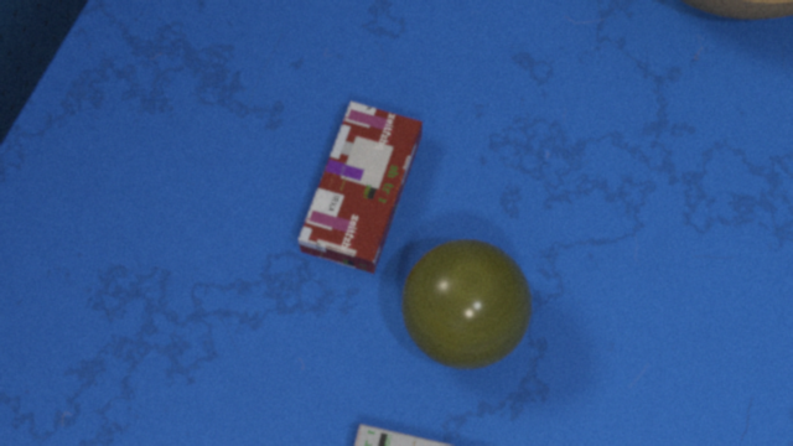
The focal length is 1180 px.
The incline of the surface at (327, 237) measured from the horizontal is 0°.
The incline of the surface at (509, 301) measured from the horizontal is 39°.
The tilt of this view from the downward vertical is 23°.
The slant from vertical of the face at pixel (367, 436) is 90°.
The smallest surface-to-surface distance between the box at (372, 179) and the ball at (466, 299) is 21 millimetres.
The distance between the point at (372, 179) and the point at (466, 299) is 92 millimetres.
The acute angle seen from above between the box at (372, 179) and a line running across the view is 72°.
